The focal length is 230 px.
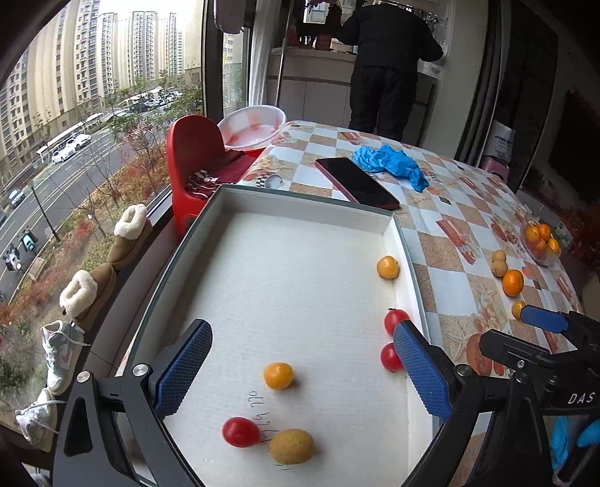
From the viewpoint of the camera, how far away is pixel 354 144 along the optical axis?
513mm

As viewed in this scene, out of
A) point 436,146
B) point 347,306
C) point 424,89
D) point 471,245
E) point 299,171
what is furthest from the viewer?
point 436,146

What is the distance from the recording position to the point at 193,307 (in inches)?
7.04

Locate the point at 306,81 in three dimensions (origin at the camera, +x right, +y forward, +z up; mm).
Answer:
(24, 1238, 1179)

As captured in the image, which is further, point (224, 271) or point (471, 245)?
point (471, 245)

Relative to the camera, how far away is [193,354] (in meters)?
0.09

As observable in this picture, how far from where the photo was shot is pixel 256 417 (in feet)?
0.42

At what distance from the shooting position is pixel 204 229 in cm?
21.9

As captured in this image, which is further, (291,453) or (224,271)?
(224,271)

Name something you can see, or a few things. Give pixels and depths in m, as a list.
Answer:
- tray wall (410,277): 0.196 m
- red tomato (240,431): 0.105 m
- small orange fruit (277,375): 0.135 m
- tan fruit (291,445): 0.102 m

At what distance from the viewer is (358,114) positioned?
3.854ft

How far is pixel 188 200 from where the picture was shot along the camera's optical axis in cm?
76.2

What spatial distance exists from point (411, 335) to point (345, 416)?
9.0 centimetres

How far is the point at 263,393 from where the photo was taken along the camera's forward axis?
141 millimetres

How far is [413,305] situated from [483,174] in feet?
2.31

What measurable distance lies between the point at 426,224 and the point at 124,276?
89.0cm

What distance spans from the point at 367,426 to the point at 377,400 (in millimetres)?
22

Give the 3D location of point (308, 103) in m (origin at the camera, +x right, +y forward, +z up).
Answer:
(0.043, 1.356, 1.067)
